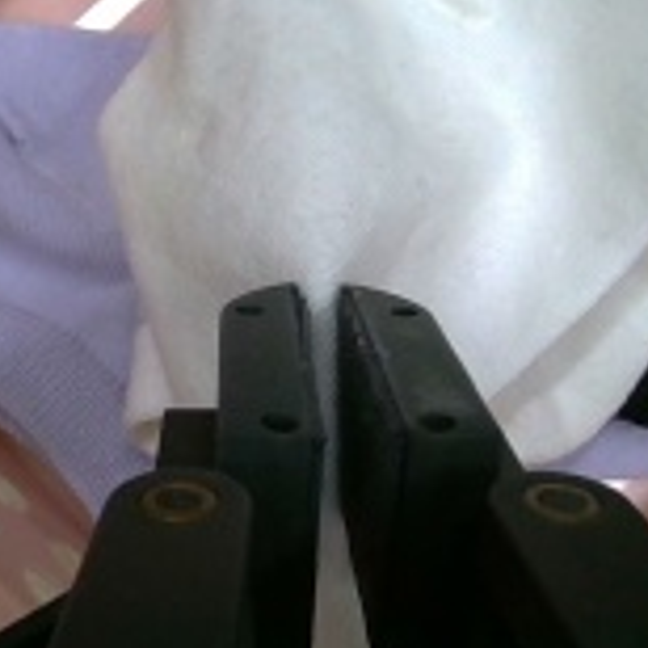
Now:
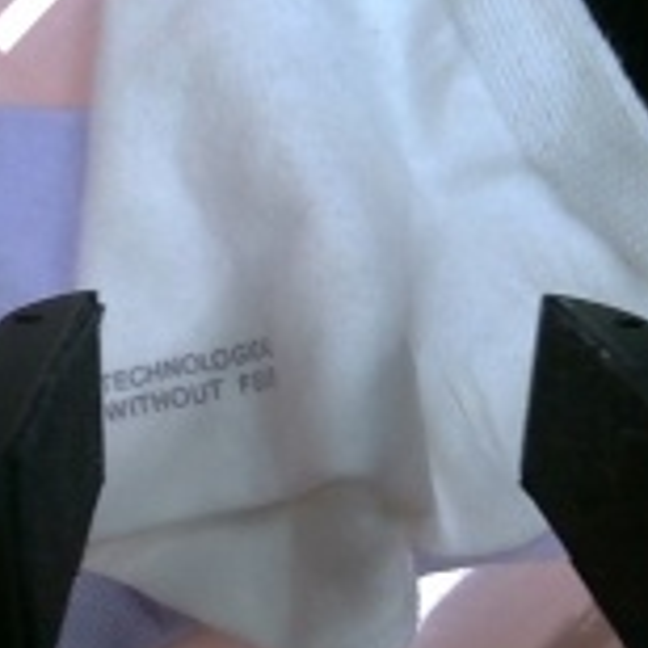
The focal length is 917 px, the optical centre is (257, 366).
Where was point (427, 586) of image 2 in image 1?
hidden
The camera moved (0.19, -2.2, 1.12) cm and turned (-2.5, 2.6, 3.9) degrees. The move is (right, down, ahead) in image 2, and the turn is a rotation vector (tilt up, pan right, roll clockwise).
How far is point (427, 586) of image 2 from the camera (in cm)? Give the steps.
In image 1: hidden, so can't triangulate
Depth ≈ 15.4 cm
